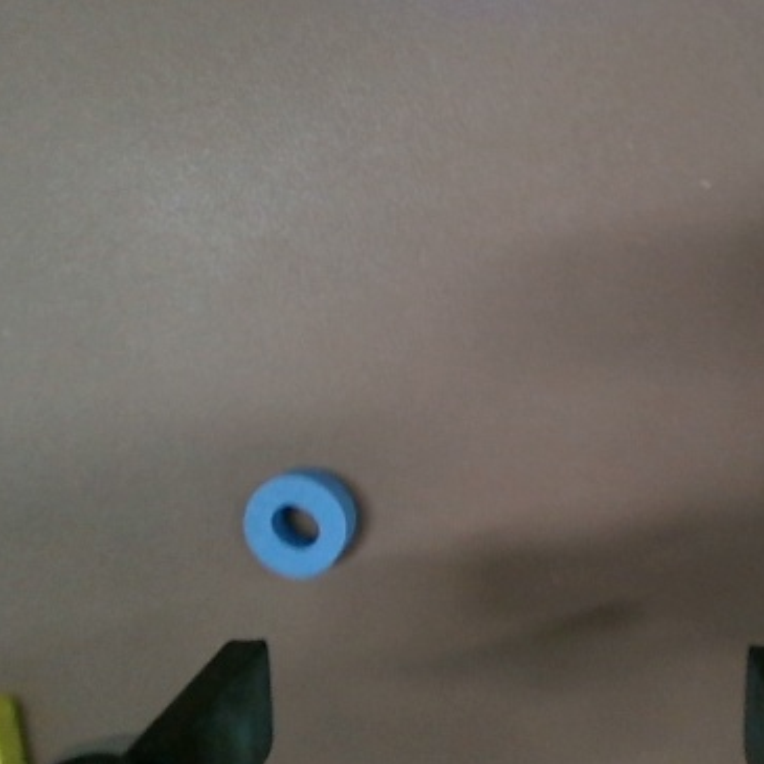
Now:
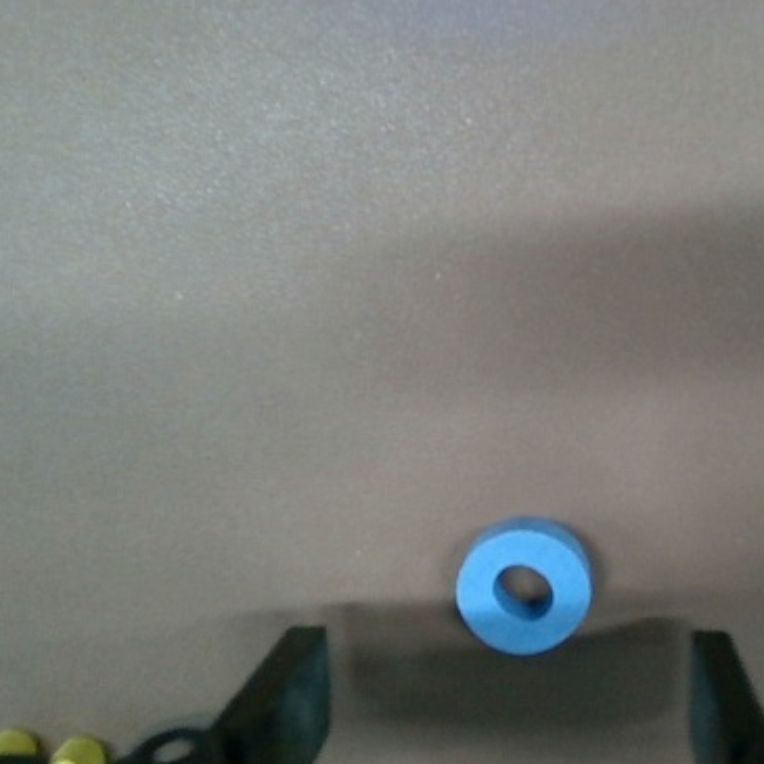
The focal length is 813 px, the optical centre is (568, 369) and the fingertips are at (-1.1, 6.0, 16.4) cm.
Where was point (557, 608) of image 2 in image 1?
[322, 539]
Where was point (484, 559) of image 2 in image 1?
[264, 498]
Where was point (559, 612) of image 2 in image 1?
[323, 543]
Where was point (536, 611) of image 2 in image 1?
[304, 541]
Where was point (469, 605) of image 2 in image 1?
[252, 535]
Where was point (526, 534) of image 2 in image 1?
[297, 479]
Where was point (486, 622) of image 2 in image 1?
[265, 548]
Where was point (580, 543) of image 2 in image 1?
[346, 489]
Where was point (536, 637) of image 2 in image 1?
[305, 562]
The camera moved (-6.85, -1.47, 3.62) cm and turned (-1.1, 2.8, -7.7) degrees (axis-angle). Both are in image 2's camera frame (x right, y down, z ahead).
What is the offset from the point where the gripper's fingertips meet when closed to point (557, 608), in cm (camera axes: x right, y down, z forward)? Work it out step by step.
Same point in image 1: (322, 539)
Lens distortion: small
With the camera's turn undone = (322, 539) rotated by (1.1, -2.8, 7.7) degrees = (259, 488)
Shift in x = 259 − 557 = -298 px
Pixels from centre = 259 − 568 = -309 px
Depth = (focal length × move right − pixels from centre × move ahead) / shift = (813 × (-6.85) − (-309) × 3.62) / (-298) = (-5569.05 − (-1118.58)) / (-298) = -4450.47 / (-298) = 14.9 cm
Right of the camera = (x − centre x) × depth / focal length = (557 − 568) × 14.9 / 813 = -0.2 cm
Down from the camera = (y − centre y) × depth / focal length = (608 − 369) × 14.9 / 813 = 4.4 cm
From the fingertips = (right, down, depth) − fingertips = (-0.2, 4.4, 14.9) − (-1.1, 6.0, 16.4) = (0.9, -1.6, -1.5) cm
Would the fingertips close on that exact spot? maybe
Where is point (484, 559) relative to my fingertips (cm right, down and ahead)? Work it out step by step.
Same point in image 1: (264, 498)
Lens distortion: small
With the camera's turn undone = (264, 498) rotated by (1.1, -2.8, 7.7) degrees = (205, 439)
Shift in x = 205 − 484 = -279 px
Pixels from centre = 205 − 568 = -363 px
Depth = (focal length × move right − pixels from centre × move ahead) / shift = (813 × (-6.85) − (-363) × 3.62) / (-279) = (-5569.05 − (-1314.06)) / (-279) = -4254.99 / (-279) = 15.3 cm
Right of the camera = (x − centre x) × depth / focal length = (484 − 568) × 15.3 / 813 = -1.6 cm
Down from the camera = (y − centre y) × depth / focal length = (559 − 369) × 15.3 / 813 = 3.6 cm
From the fingertips = (right, down, depth) − fingertips = (-1.6, 3.6, 15.3) − (-1.1, 6.0, 16.4) = (-0.5, -2.4, -1.1) cm
Would the fingertips close on that exact spot? no
